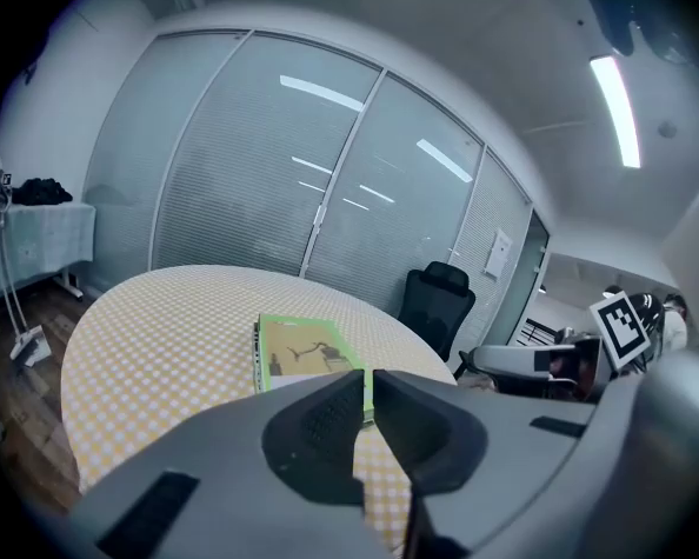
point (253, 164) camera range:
90.8 cm
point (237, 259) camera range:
103.0 cm
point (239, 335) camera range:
33.8 cm
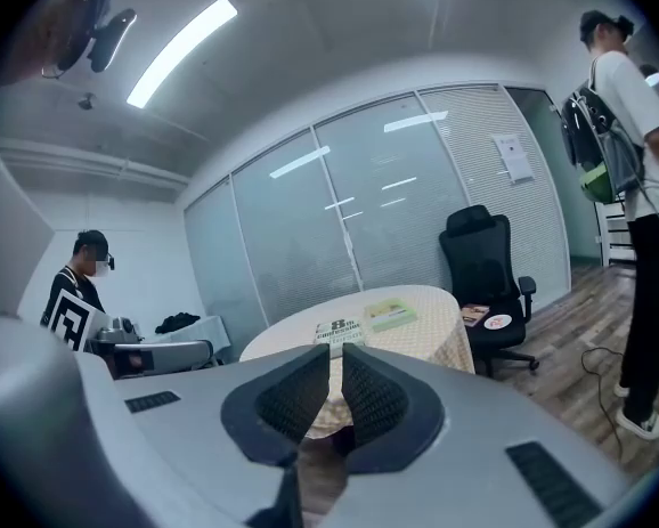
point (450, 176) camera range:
117.6 cm
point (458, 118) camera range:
107.1 cm
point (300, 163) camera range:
153.4 cm
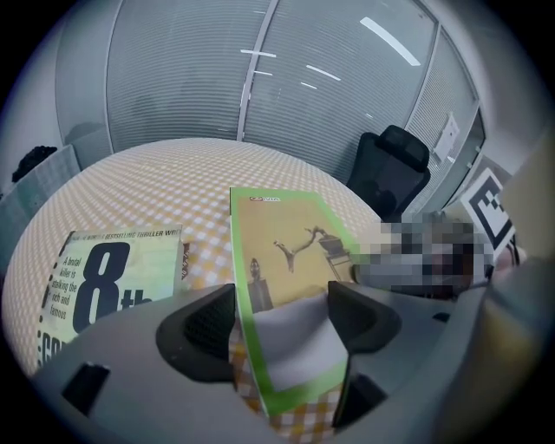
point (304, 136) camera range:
71.1 cm
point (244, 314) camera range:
9.3 cm
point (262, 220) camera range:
15.4 cm
